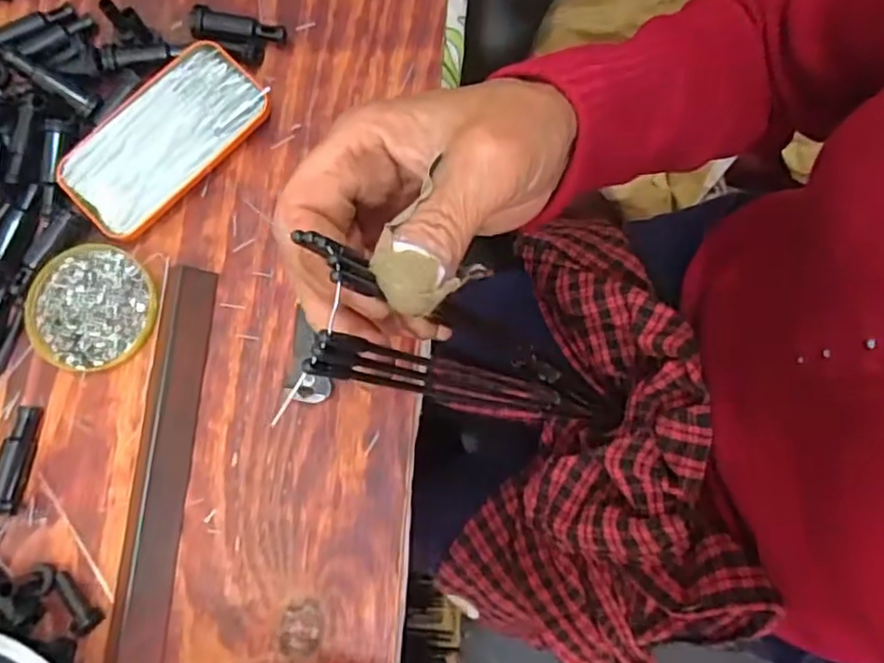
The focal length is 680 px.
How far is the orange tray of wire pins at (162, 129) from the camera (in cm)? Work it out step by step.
Edges: (82, 213), (243, 67)
True size ~ 15.2 cm
Size in pixels = sqrt((243 - 82)**2 + (213 - 67)**2) = 217 px
Distance from the camera = focal length * true size / size in pixels = 680 * 15.2 / 217 = 47.6 cm
